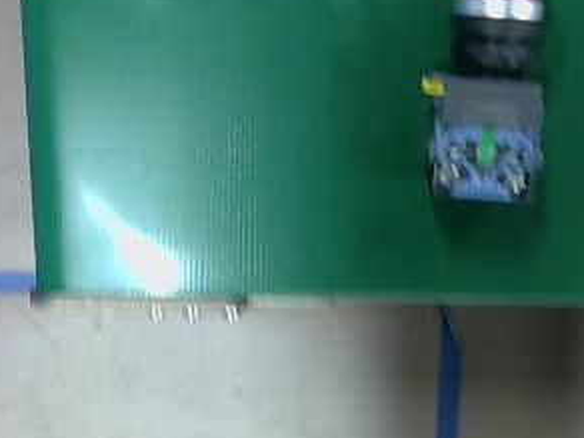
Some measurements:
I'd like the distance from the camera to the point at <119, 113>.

33.5 cm

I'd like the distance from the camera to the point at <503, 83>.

31.6 cm

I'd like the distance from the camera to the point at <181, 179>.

33.7 cm

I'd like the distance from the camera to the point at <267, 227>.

33.7 cm

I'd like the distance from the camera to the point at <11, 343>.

42.1 cm

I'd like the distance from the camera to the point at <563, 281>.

33.2 cm

